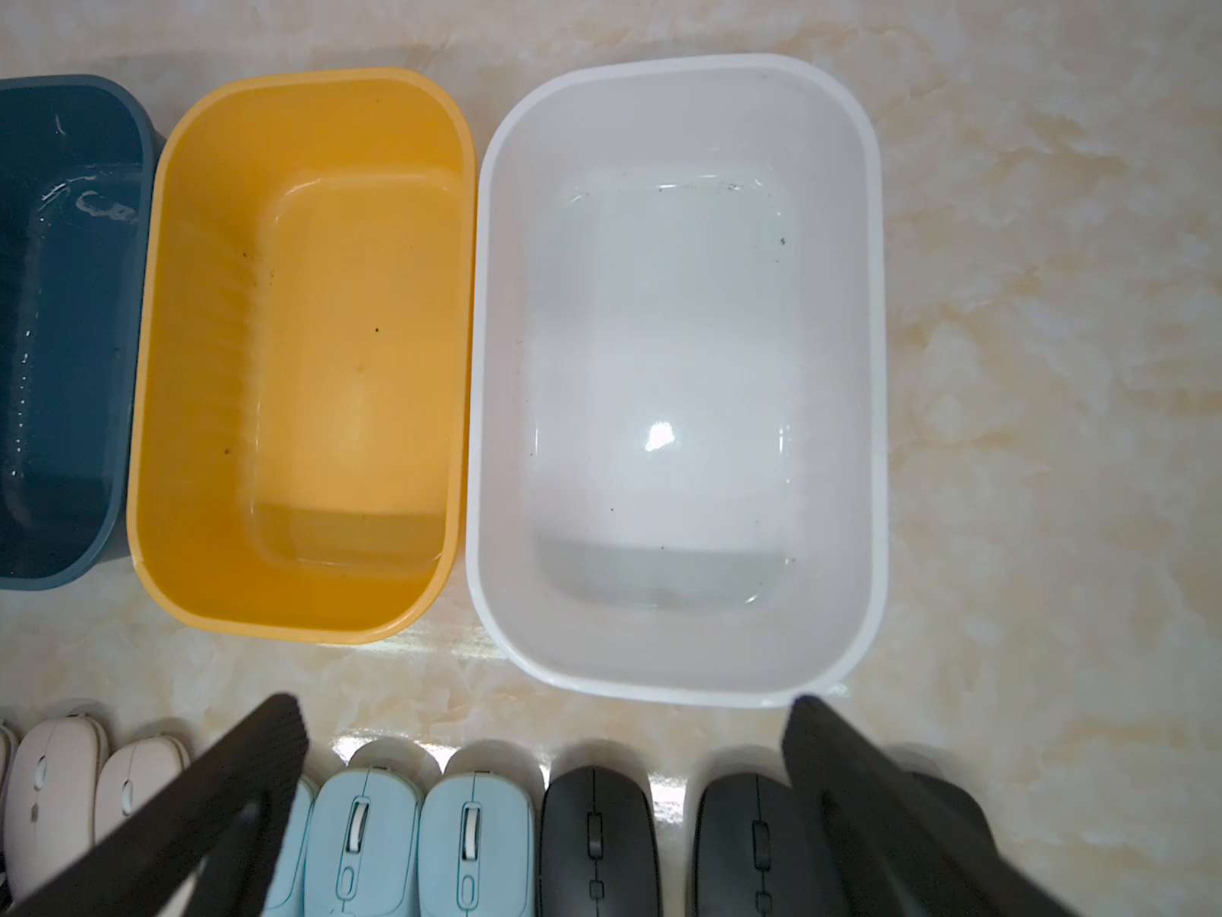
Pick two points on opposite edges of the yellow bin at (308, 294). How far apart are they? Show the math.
True span ≈ 24.2 cm
Edges: (285, 639), (324, 73)
Apparent span = √((324 - 285)² + (639 - 73)²) = 567 px
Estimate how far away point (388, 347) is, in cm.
29.4
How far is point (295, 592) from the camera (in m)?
0.268
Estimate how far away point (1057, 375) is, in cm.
24.4
